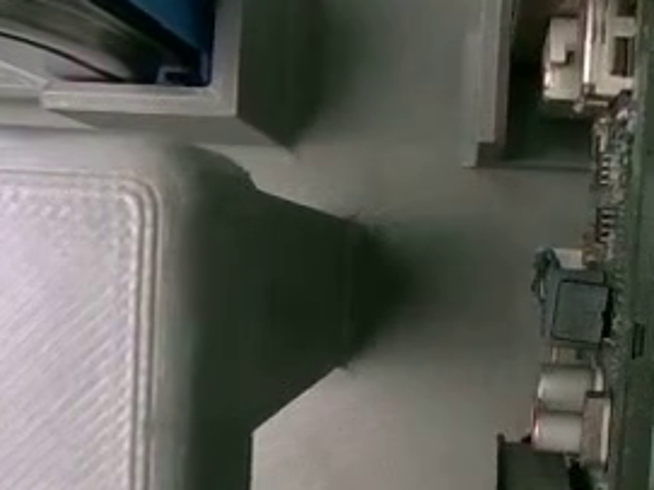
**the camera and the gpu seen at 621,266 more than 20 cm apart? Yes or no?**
No

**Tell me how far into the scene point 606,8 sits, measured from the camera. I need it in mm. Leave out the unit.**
112

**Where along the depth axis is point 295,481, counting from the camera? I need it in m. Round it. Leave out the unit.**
0.20

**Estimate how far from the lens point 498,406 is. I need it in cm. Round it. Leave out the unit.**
19

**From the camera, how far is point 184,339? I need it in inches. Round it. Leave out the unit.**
2

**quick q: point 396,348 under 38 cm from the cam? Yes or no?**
Yes

